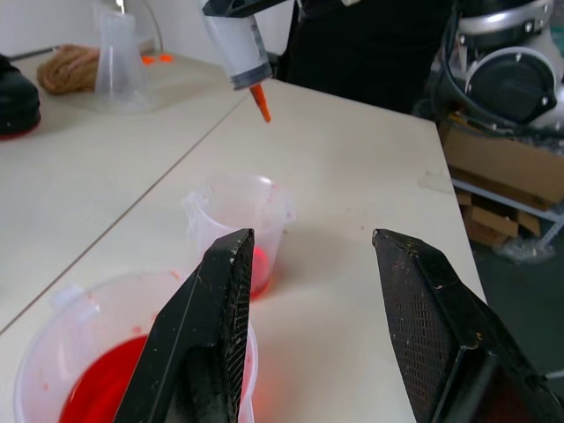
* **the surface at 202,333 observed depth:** 6.0cm
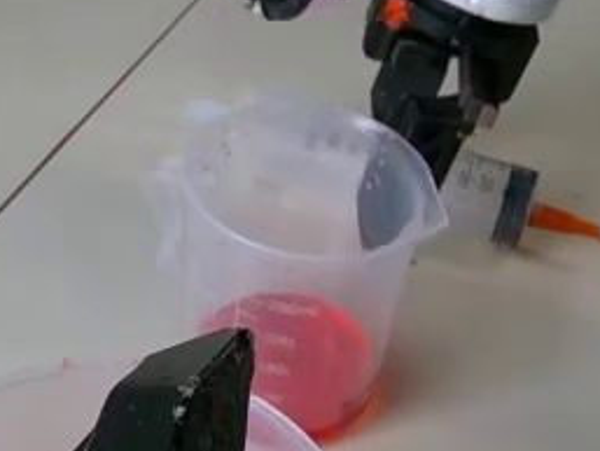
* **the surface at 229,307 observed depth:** 28.3cm
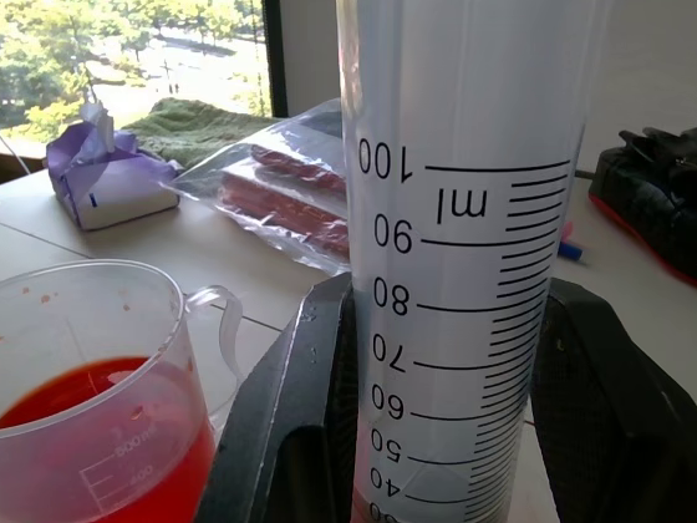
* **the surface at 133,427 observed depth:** 16.9cm
